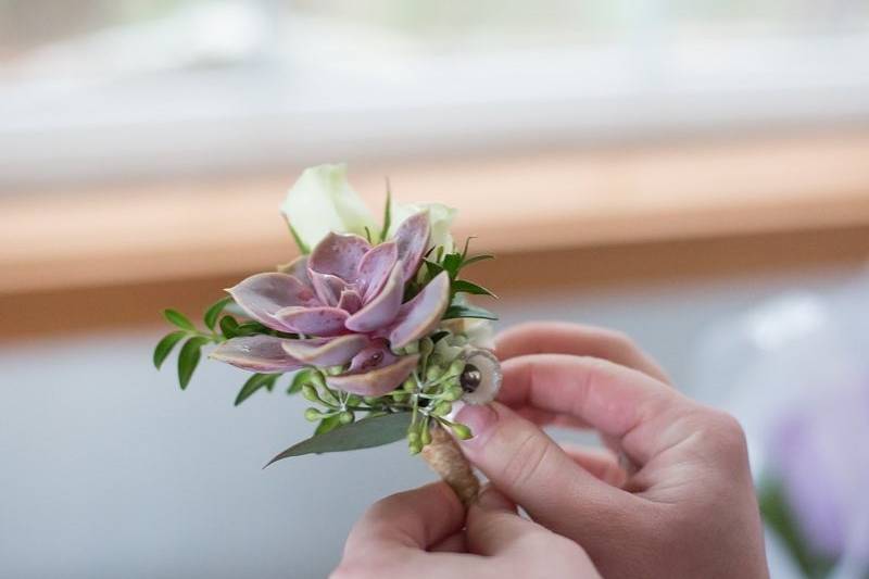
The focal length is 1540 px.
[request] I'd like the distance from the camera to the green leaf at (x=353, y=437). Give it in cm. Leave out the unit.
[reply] 52.6
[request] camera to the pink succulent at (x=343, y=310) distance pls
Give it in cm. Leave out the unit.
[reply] 49.7
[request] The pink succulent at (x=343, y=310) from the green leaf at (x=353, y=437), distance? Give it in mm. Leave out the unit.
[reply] 53
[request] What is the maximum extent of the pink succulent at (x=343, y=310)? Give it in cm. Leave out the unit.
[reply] 8.1
